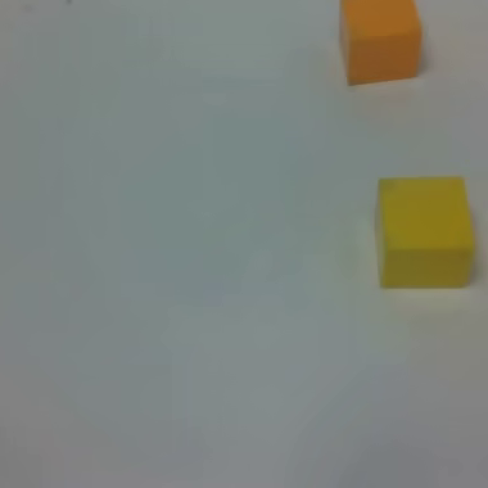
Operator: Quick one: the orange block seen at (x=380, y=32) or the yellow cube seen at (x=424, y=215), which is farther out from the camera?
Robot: The orange block
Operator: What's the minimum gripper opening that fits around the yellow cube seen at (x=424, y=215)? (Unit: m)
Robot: About 0.040 metres
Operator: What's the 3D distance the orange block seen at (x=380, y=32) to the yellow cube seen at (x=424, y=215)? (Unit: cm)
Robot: About 11.9 centimetres
